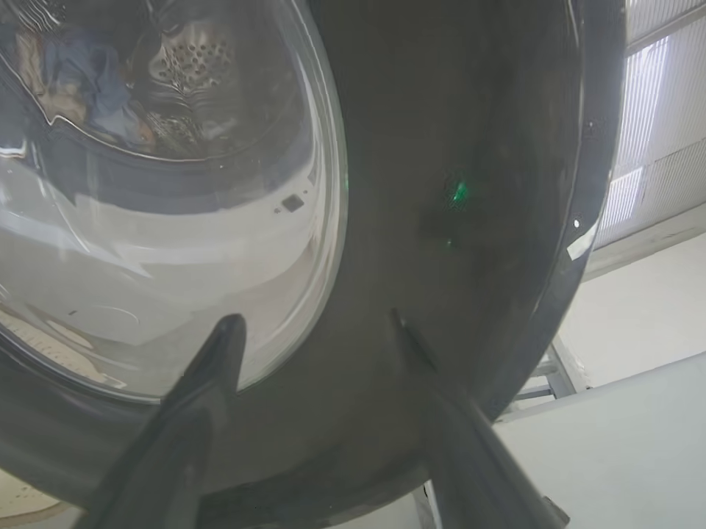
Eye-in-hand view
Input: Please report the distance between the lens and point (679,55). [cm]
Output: 40.4 cm
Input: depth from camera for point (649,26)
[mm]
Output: 376 mm
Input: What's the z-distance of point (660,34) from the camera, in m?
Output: 0.382 m
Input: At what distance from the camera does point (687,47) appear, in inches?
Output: 15.6 in
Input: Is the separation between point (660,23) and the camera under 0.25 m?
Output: no
